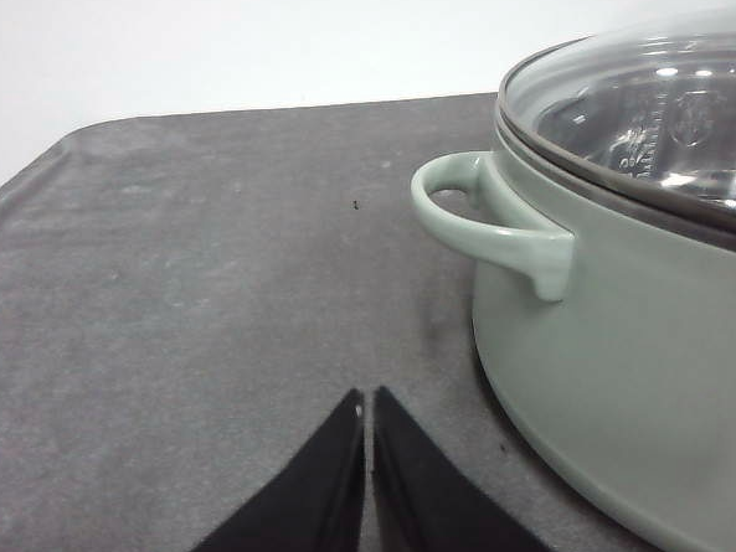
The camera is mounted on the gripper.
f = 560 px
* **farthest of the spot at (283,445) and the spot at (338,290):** spot at (338,290)
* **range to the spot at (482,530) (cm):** 7.5
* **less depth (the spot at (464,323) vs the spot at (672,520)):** spot at (672,520)
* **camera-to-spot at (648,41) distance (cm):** 29.2
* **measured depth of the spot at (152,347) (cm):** 33.9
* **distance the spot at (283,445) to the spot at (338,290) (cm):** 12.7
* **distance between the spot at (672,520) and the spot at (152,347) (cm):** 27.8
